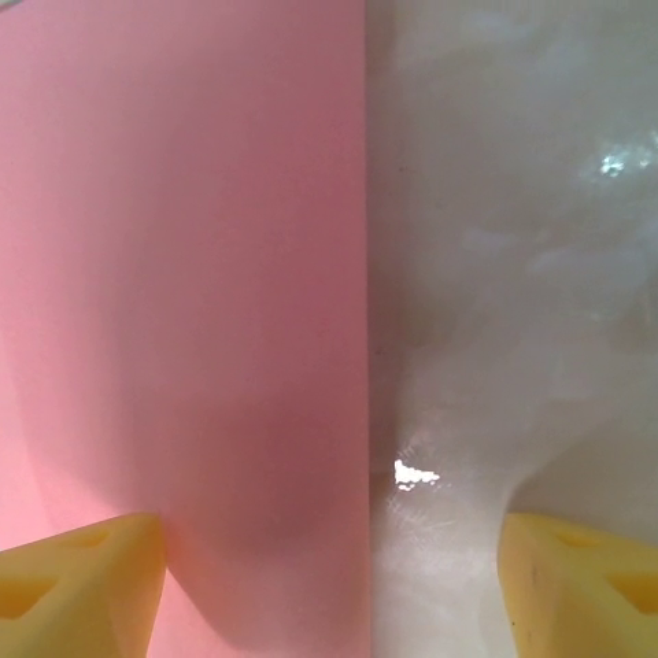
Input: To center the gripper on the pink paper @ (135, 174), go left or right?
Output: The answer is left.
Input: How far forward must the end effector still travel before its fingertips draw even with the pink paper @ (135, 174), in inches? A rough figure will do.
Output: 1 in along the approach axis.
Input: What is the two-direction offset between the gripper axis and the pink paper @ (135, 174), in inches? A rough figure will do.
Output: Move the gripper 1 in to the left and 2 in up.
